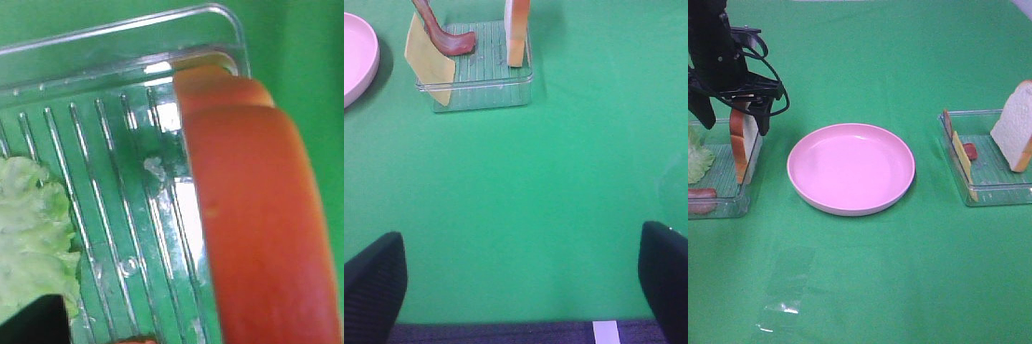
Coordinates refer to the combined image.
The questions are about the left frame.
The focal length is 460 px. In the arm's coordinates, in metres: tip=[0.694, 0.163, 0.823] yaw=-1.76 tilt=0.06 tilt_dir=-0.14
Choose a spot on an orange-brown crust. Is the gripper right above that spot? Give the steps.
Orange-brown crust: at (264, 280)
Going straight down, the gripper lands at: (218, 213)
Gap right in the picture ≈ 0.005 m
Gap up in the picture ≈ 0.038 m, after correcting for the viewing angle (in raw pixels, the point is below the landing spot)
Picture right, in the arm's axes = (cos(yaw), sin(yaw)) = (cos(-1.76), sin(-1.76)) = (-0.188, -0.982)
Picture up, in the arm's axes = (-sin(yaw), cos(yaw)) = (0.982, -0.188)
Move = gap right * picture right + gap up * picture up = 0.005 * (-0.188, -0.982) + 0.038 * (0.982, -0.188) = (0.036, -0.012) m
New position = tip + move = (0.694, 0.163) + (0.036, -0.012) = (0.730, 0.151) m
Length of the move = sqrt(0.036^2 + (-0.012)^2) = 0.038 m
Lined up (within 0.02 m)? 0.038 >= 0.02, so no
